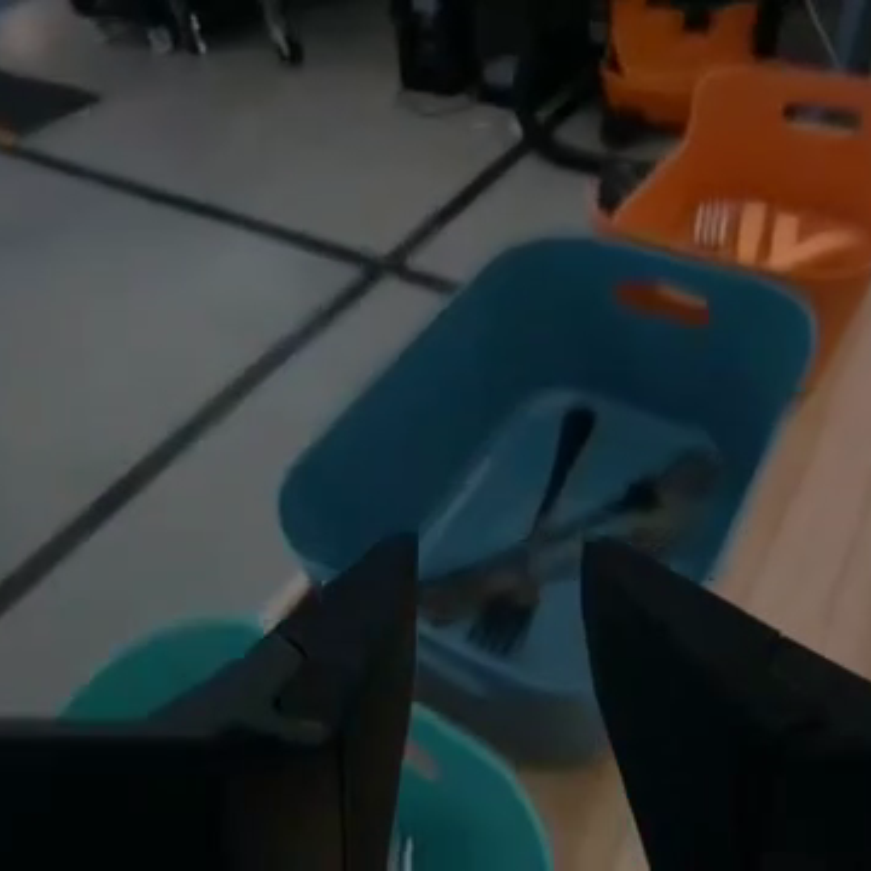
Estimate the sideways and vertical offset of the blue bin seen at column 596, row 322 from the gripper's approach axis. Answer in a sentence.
The in-plane displacement from the gripper axis to the blue bin seen at column 596, row 322 amounts to 8.6 cm to the right and 4.4 cm down.
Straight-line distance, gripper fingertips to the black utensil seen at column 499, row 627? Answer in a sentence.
From the end effector fingertips to the black utensil seen at column 499, row 627 it is 32.2 cm.
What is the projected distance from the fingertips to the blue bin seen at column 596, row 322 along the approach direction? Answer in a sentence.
Moving straight along its axis, the tool tip reaches the level of the blue bin seen at column 596, row 322 after 40.1 cm.
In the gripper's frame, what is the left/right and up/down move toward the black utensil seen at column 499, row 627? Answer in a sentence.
The sideways and vertical offset from the gripper's axis to the black utensil seen at column 499, row 627 is 1.9 cm to the right and 18.2 cm down.
